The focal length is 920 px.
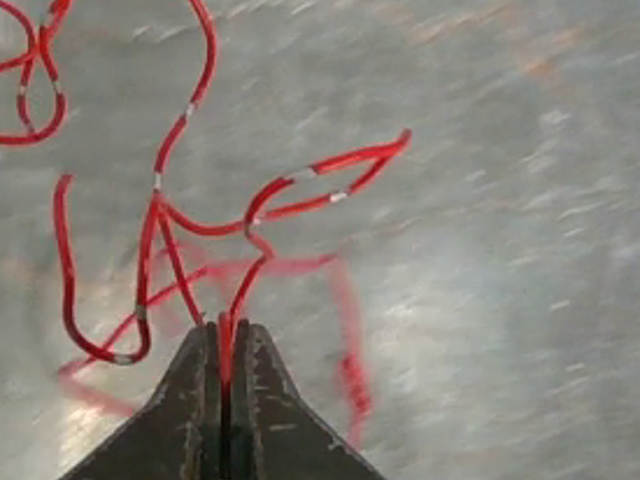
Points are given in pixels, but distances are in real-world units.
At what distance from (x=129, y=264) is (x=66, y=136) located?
4.2cm

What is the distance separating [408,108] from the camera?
30.6cm

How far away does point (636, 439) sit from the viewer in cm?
37.3

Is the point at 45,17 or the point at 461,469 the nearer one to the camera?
the point at 45,17

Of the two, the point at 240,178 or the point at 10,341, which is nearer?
the point at 10,341

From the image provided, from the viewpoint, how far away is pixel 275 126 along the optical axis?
0.932 feet

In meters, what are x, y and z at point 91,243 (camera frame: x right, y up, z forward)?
(-0.066, -0.001, 0.260)

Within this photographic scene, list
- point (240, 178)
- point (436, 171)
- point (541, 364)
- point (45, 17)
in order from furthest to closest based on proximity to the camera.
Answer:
point (541, 364)
point (436, 171)
point (240, 178)
point (45, 17)

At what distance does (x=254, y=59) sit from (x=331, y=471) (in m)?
0.207

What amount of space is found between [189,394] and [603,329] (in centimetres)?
27.8

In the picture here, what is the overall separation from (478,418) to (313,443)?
0.814 ft

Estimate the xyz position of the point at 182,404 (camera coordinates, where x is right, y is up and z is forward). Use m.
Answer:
(-0.016, -0.019, 0.107)

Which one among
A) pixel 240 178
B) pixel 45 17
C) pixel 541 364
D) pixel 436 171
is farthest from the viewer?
pixel 541 364

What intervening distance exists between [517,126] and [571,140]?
0.99 inches

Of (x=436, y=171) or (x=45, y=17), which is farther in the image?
(x=436, y=171)

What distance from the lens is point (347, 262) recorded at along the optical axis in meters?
0.302

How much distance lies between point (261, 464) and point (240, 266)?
19.5cm

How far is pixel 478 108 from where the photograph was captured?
1.048 ft

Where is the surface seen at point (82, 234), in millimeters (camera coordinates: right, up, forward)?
(-69, 2, 259)

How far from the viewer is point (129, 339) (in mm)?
269

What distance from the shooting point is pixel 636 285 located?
0.364 meters

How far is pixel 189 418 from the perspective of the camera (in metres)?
0.102

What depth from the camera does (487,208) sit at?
1.070 feet
